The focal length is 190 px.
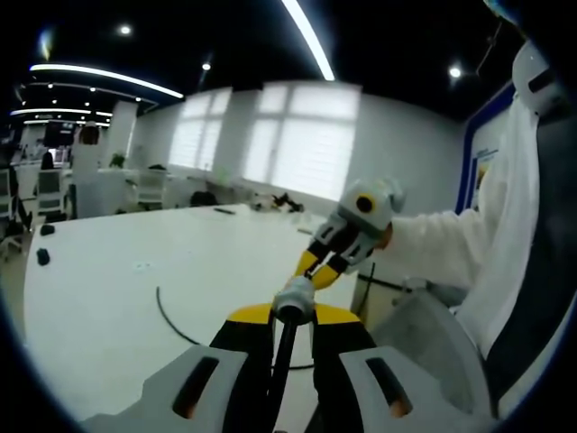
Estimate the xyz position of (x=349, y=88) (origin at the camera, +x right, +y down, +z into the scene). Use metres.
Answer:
(0.832, -1.831, 2.172)

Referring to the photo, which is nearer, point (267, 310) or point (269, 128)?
point (267, 310)

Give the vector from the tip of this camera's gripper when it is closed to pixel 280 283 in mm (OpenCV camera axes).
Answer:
(-38, 167, 510)

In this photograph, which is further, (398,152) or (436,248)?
(398,152)

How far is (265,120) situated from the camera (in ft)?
8.811

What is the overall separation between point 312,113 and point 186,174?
2.698 meters

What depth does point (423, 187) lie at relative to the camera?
2003 mm

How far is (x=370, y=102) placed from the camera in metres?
2.102

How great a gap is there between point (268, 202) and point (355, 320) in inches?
68.12

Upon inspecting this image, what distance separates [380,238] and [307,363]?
295 mm

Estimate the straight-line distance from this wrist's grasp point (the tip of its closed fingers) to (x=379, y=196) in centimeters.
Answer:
17.4

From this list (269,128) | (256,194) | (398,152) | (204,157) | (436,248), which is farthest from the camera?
(204,157)

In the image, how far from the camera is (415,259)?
10.96 inches

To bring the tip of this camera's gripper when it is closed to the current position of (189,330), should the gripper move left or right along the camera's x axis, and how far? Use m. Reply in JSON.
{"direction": "left", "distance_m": 0.223}

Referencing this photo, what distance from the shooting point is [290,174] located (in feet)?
8.699

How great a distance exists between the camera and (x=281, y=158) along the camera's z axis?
2.665 meters

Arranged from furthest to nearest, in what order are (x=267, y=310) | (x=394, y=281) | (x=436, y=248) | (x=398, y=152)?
(x=394, y=281)
(x=398, y=152)
(x=436, y=248)
(x=267, y=310)

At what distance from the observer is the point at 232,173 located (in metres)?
2.994

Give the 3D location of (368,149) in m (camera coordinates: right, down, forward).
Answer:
(1.005, -0.887, 2.221)

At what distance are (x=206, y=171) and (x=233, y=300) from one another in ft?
10.562

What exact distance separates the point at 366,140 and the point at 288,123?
44.82 inches

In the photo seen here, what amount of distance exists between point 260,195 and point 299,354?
5.121ft

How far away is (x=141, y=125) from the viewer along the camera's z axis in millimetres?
4120

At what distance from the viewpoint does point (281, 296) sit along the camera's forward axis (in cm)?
9.5

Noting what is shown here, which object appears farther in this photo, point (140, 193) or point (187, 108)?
point (187, 108)

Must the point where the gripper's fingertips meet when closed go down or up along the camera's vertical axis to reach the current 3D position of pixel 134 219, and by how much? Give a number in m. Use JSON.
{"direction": "up", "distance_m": 0.048}

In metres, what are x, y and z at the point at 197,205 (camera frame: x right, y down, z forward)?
(-0.818, -0.110, 1.540)
